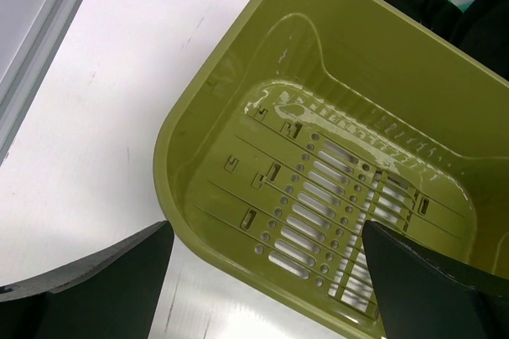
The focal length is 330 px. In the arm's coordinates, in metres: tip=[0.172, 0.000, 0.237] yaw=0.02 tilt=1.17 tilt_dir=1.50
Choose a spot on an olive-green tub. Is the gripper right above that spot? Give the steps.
Olive-green tub: pixel (168, 151)
Going straight down, the gripper lands at: (225, 260)
Error right in the picture ≈ -0.053 m
Error up in the picture ≈ 0.061 m
Picture right, in the arm's axes = (cos(yaw), sin(yaw)) = (cos(0.02), sin(0.02)) = (1.000, 0.020)
Picture up, in the arm's axes = (-sin(yaw), cos(yaw)) = (-0.020, 1.000)
Move = error right × picture right + error up × picture up = -0.053 × (1.000, 0.020) + 0.061 × (-0.020, 1.000) = (-0.054, 0.060) m
New position = tip + move = (0.172, 0.000) + (-0.054, 0.060) = (0.118, 0.060) m
Distance to move = √((-0.054)² + 0.060²) = 0.081 m
Lined up (within 0.02 m)? 0.081 ≥ 0.02, so no
